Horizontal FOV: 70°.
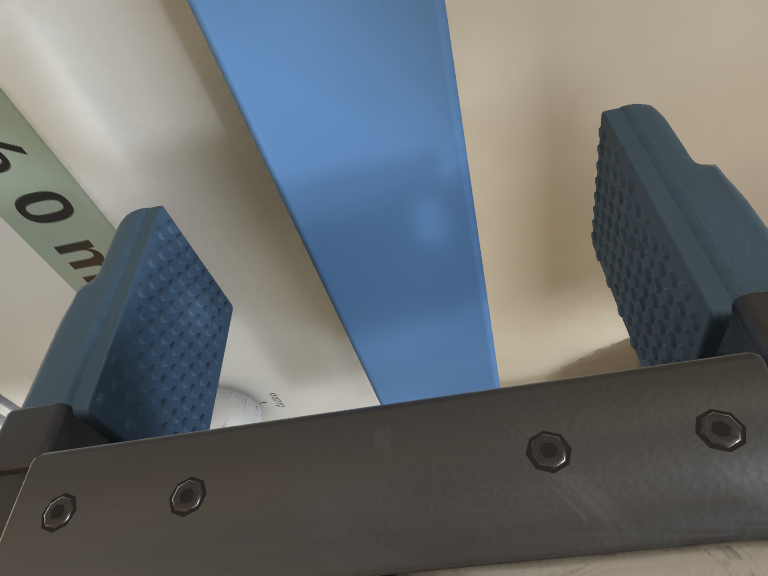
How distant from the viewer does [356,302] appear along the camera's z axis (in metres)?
0.14

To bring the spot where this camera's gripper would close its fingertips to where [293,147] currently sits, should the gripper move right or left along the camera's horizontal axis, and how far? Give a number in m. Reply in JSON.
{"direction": "left", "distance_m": 0.018}

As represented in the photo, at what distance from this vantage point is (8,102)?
0.424 feet

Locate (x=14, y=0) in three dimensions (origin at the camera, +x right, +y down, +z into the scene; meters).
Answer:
(-0.076, -0.059, 0.113)

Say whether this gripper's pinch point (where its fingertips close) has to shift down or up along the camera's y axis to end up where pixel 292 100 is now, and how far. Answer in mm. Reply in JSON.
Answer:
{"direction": "up", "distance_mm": 19}

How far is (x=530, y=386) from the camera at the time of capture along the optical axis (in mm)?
66

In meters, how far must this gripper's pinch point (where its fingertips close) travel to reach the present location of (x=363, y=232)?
0.009

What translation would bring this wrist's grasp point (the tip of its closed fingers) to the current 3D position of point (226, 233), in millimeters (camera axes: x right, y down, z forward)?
(-48, -1, 33)

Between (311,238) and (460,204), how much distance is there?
0.112 ft

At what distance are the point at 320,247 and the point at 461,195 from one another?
0.112ft

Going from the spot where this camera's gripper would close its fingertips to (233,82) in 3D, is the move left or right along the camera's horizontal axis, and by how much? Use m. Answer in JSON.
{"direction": "left", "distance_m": 0.027}

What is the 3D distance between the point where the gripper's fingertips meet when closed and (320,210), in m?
0.02

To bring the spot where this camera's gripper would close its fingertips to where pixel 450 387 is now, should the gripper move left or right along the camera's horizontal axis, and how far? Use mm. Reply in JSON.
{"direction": "right", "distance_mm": 20}

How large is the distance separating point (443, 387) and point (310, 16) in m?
0.12

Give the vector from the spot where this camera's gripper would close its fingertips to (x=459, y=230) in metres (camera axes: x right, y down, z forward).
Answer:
(0.016, 0.002, -0.006)

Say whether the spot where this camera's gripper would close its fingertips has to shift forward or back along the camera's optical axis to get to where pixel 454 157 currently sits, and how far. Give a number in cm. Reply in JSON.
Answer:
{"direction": "back", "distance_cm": 2.1}

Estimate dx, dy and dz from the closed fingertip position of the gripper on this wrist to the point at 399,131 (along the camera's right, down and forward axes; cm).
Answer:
(0.2, -1.5, -2.6)

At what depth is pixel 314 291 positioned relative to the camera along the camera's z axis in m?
0.18

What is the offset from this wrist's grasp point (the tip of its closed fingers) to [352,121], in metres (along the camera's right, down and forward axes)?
(-0.007, -0.016, -0.028)

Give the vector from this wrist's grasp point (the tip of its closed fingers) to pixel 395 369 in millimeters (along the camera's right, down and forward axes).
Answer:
(3, 40, 36)
